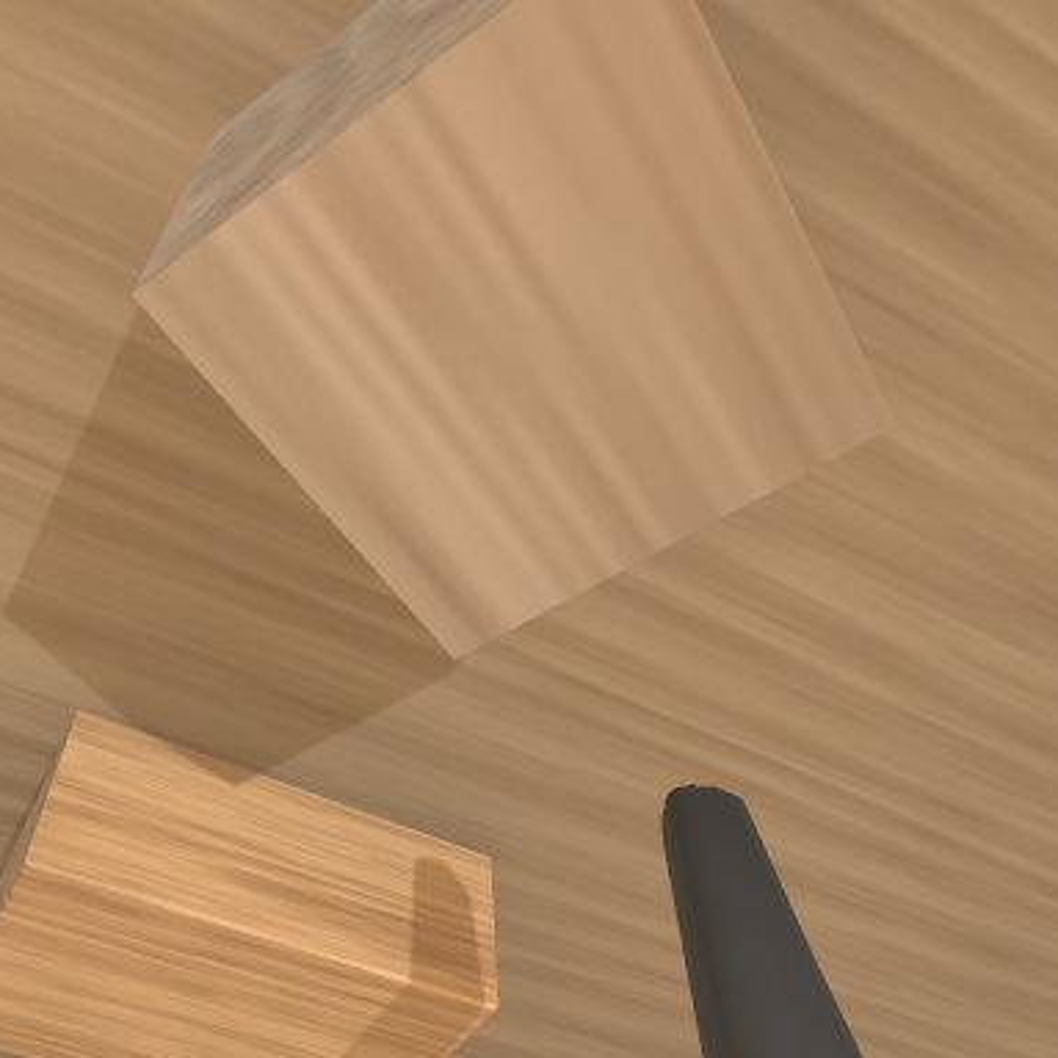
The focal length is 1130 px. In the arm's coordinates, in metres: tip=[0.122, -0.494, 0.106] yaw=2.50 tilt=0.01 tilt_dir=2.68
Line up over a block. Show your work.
Block: at (227, 937)
Where the gripper would land: (336, 582)
Gap right in the picture ≈ -0.012 m
Gap up in the picture ≈ -0.034 m
Picture right, in the arm's axes = (cos(yaw), sin(yaw)) = (cos(2.50), sin(2.50)) = (-0.801, 0.598)
Picture up, in the arm's axes = (-sin(yaw), cos(yaw)) = (-0.598, -0.801)
Move = gap right * picture right + gap up * picture up = -0.012 * (-0.801, 0.598) + (-0.034) * (-0.598, -0.801) = (0.030, 0.020) m
Goal = tip + move = (0.122, -0.494) + (0.030, 0.020) = (0.152, -0.474) m
Length of the move = sqrt(0.030^2 + 0.020^2) = 0.036 m
Lined up before moving (within 0.02 m)? 0.036 >= 0.02, so no
